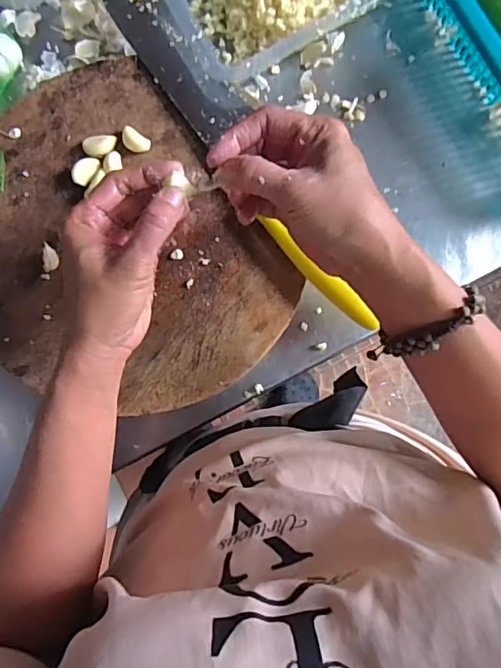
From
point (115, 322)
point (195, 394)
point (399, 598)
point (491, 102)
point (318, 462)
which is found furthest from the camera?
point (491, 102)

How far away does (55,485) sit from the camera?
0.29 metres

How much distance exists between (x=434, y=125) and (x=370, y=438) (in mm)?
272

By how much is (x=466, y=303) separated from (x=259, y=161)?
13.6cm

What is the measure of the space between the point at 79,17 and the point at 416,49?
0.30 meters

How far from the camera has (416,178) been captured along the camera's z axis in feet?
1.45

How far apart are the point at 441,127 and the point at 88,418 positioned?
0.37 meters

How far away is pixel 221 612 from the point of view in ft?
0.65

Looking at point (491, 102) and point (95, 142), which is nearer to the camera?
point (95, 142)

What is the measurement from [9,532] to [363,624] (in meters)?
0.21

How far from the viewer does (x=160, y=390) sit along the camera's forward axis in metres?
0.39

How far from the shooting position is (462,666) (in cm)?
17.0

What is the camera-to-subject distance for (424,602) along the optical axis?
0.625ft

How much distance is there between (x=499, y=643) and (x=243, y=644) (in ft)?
0.27

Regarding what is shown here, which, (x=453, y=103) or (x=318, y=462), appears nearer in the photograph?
(x=318, y=462)

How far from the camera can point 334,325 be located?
427mm

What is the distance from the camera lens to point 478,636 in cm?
17.7

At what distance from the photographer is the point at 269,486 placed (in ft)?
1.00

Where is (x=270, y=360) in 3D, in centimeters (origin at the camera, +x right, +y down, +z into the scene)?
(1.5, 2.1, 42.4)

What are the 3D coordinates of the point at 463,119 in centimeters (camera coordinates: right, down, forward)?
(17.9, -18.3, 44.5)

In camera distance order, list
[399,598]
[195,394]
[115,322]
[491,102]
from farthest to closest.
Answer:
[491,102], [195,394], [115,322], [399,598]

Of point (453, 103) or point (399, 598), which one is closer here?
point (399, 598)

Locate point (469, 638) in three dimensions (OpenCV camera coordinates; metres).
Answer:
(0.069, 0.098, 0.177)
